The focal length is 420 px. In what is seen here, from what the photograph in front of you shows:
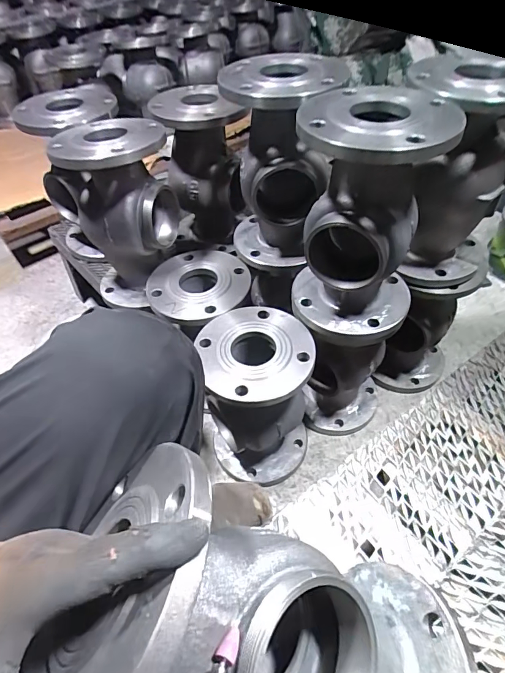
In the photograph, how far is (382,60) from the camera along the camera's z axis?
44.05 inches

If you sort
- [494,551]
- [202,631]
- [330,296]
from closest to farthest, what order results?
[202,631] < [494,551] < [330,296]

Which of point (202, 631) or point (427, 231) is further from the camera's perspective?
point (427, 231)

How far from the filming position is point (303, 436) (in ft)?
2.652

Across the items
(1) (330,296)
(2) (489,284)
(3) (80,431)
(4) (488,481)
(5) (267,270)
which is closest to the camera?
(3) (80,431)

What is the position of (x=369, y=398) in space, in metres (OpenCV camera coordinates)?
(0.198, 0.105, 0.717)

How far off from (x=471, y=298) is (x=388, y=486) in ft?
2.287

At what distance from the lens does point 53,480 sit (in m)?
0.292

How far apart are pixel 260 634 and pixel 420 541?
331mm

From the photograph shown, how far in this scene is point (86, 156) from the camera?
0.592 metres

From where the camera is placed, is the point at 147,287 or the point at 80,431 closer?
the point at 80,431

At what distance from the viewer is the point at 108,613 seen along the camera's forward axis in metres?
0.228

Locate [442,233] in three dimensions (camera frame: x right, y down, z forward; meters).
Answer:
(0.298, -0.161, 0.666)

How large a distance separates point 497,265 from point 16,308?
125.0 cm

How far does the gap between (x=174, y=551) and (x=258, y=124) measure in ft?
1.883

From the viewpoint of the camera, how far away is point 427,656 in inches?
13.32

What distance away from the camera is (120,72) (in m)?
1.427

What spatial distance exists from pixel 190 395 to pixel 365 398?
0.452 m

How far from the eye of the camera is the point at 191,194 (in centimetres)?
81.6

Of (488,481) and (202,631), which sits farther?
(488,481)

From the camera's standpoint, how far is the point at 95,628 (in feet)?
0.755

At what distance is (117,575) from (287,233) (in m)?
0.595

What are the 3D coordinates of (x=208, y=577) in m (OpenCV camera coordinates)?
(-0.028, 0.150, 0.265)
